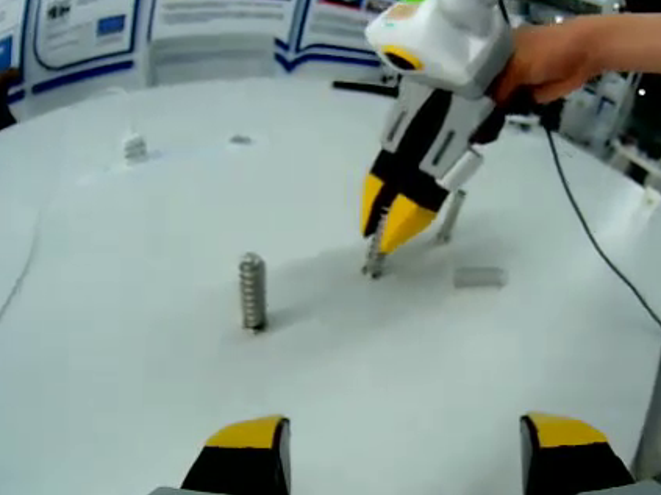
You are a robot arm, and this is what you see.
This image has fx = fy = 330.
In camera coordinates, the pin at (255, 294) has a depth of 19.4 centimeters.
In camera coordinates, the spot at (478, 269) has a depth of 27.9 centimeters.
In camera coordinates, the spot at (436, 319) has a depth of 24.1 centimeters.
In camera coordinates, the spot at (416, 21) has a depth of 14.5 centimeters.
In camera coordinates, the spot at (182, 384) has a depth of 17.4 centimeters.
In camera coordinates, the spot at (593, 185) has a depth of 70.1 centimeters.
